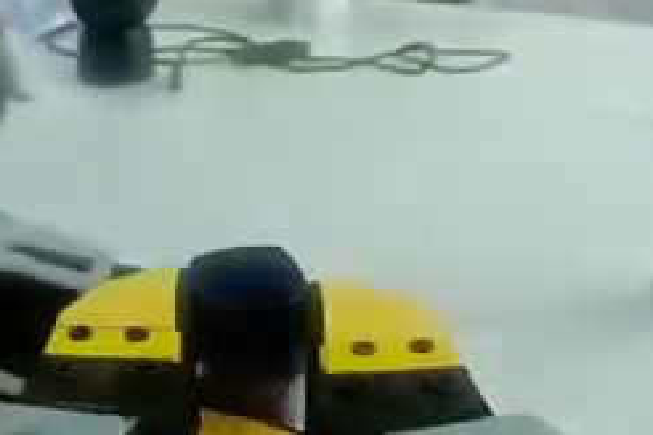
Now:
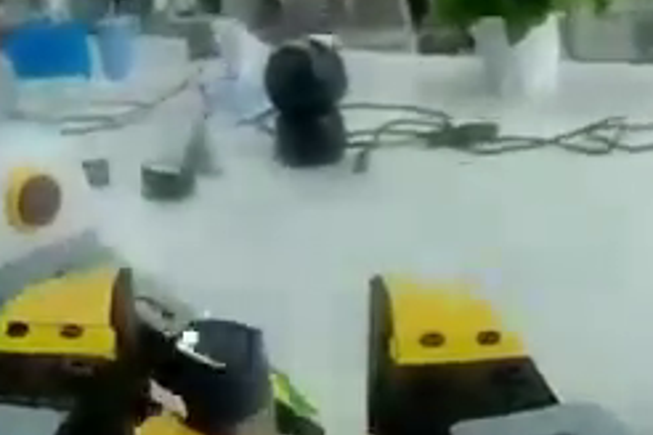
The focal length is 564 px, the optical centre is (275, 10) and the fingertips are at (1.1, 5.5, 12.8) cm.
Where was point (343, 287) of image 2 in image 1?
[184, 205]
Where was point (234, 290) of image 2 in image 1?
[89, 217]
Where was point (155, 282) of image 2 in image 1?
[15, 220]
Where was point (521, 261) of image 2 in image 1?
[363, 171]
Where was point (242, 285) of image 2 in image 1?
[88, 210]
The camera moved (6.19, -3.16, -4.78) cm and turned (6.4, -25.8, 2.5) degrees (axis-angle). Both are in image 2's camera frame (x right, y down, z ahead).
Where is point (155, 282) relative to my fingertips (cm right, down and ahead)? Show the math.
In image 1: (15, 220)
Lens distortion: too large to triangulate
Estimated depth ≈ 33.8 cm
Right of the camera ≈ -8.0 cm
Down from the camera ≈ 18.2 cm
From the fingertips = (right, down, depth) - fingertips = (-8.0, 18.2, 33.8) - (1.1, 5.5, 12.8) = (-9.1, 12.7, 21.0) cm
Between the fingers? no
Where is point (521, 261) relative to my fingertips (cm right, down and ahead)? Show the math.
In image 1: (363, 171)
Lens distortion: too large to triangulate
Estimated depth ≈ 31.7 cm
Right of the camera ≈ 16.1 cm
Down from the camera ≈ 16.5 cm
From the fingertips = (right, down, depth) - fingertips = (16.1, 16.5, 31.7) - (1.1, 5.5, 12.8) = (15.0, 11.0, 18.9) cm
Between the fingers? no
